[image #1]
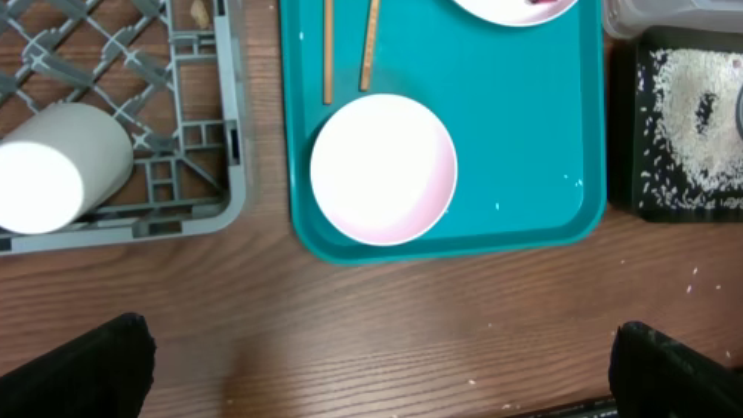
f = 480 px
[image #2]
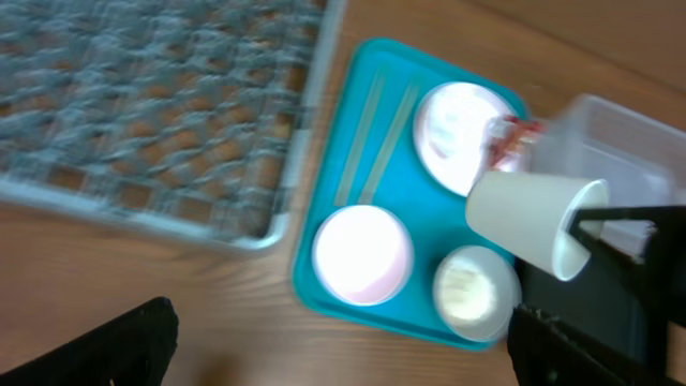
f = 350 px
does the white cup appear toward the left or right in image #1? left
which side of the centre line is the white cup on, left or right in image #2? right
